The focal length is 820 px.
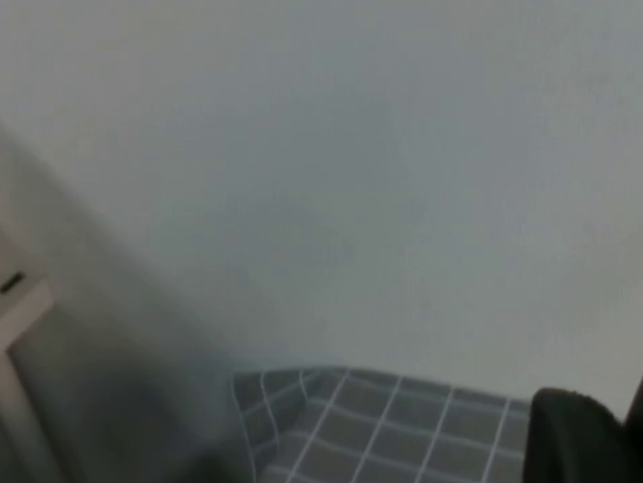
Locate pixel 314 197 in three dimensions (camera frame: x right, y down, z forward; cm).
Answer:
(-0.6, -3.5, 63.6)

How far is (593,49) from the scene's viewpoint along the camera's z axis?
0.486m

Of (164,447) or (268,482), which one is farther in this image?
(164,447)

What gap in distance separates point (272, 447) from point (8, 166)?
0.350 m

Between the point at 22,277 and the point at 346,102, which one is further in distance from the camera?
the point at 22,277

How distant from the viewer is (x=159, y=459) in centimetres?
99.2

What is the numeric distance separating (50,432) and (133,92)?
22.56 inches

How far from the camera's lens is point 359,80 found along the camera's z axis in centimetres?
55.6

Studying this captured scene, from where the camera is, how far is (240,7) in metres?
0.555

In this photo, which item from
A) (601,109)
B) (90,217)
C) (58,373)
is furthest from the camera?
(58,373)

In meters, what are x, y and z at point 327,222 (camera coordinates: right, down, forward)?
(0.005, -0.015, 0.648)

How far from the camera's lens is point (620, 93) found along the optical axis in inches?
19.56

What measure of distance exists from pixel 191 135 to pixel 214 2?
0.380 ft

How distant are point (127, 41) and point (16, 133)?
16.2cm

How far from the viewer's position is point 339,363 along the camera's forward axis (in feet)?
2.455

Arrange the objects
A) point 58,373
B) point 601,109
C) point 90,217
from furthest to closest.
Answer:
point 58,373
point 90,217
point 601,109

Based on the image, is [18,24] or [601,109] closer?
[601,109]

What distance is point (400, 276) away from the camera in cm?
65.8

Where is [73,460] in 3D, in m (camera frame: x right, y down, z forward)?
(-0.326, 0.289, 1.069)

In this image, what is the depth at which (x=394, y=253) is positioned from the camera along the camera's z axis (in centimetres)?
64.6

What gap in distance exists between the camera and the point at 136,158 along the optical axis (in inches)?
26.56

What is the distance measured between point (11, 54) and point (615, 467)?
642mm

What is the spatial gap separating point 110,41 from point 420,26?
235 mm
